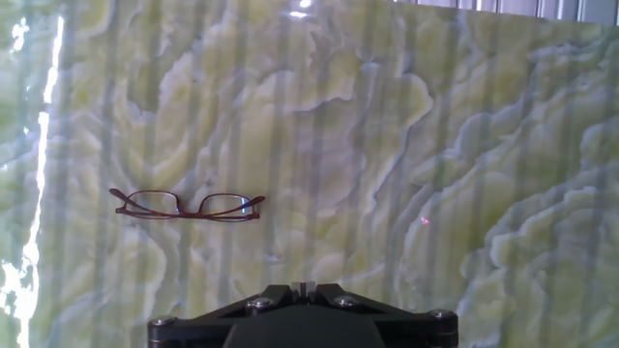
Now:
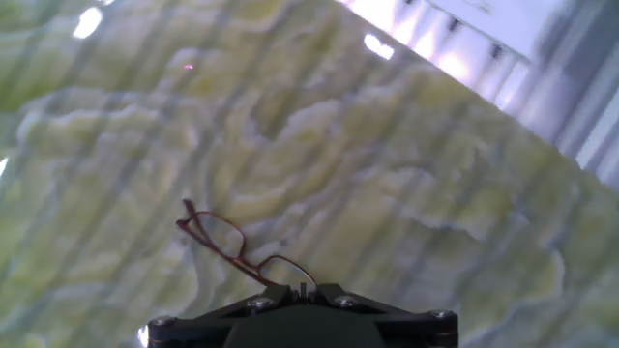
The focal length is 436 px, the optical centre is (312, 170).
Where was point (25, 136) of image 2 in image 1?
out of view
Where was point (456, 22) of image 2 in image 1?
out of view
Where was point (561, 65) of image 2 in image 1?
out of view
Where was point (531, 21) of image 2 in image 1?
out of view
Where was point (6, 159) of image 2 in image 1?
out of view
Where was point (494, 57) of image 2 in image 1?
out of view
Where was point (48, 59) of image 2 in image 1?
out of view
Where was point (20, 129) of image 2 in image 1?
out of view
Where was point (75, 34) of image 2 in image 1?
out of view
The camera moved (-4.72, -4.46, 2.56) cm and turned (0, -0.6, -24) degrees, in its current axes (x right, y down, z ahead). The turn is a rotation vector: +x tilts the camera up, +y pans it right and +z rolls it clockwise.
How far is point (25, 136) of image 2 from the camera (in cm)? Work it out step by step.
In image 1: out of view, so can't triangulate
Depth by eye: about 35.7 cm
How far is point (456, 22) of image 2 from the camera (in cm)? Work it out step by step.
In image 1: out of view, so can't triangulate
Depth by eye: about 34.7 cm
